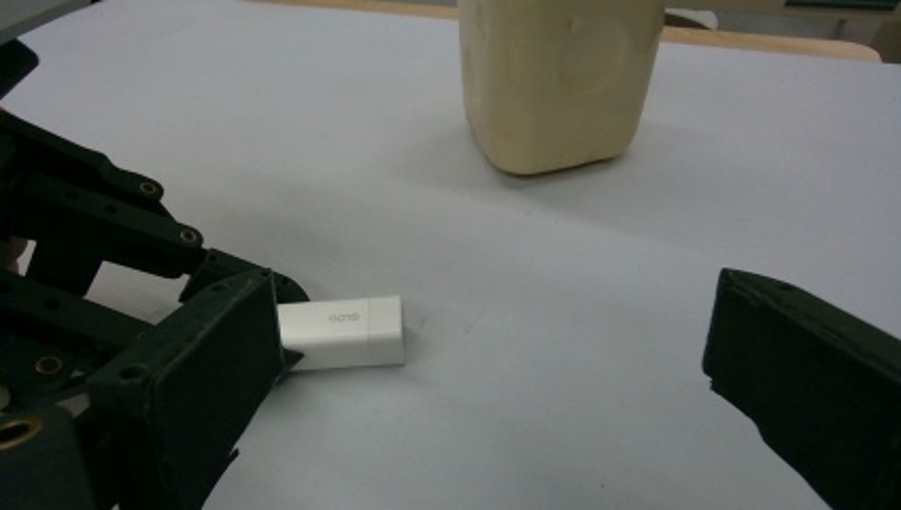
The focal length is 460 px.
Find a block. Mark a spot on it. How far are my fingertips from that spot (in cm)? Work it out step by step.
Where the fingertips would meet: pixel (486, 281), depth ≈ 11.2 cm
Block: pixel (347, 330), depth ≈ 15.9 cm
Ahead = object depth − fingertip depth = 15.9 − 11.2 = 4.7 cm
Right of the fingertips ≈ -4.4 cm
Down from the fingertips ≈ 2.0 cm
Straight-line distance = √(ahead² + right² + down²) = √(4.7² + (-4.4)² + 2.0²) = 6.7 cm
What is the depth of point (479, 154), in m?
0.268
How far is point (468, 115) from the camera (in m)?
0.273
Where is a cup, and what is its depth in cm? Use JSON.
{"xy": [557, 86], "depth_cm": 20.6}
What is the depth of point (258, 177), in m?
0.269
